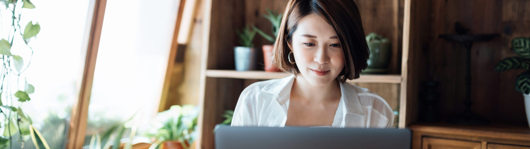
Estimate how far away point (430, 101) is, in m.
1.725
